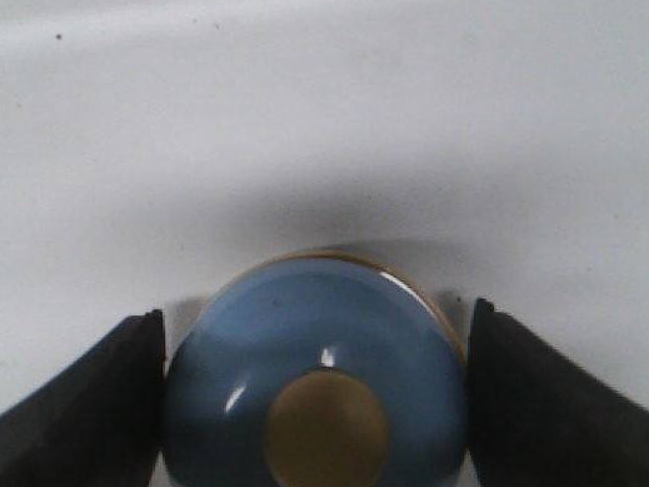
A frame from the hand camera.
Comparing the light-blue bell at (315, 399) and the white table at (315, 107), the more distant object is the white table.
The estimated depth of pixel (602, 326) from the camera is 13.8 centimetres.
Looking at pixel (118, 466) and pixel (535, 34), the camera sits closer to pixel (118, 466).
From the viewpoint of this photo, pixel (367, 418) is 9.6 centimetres away.
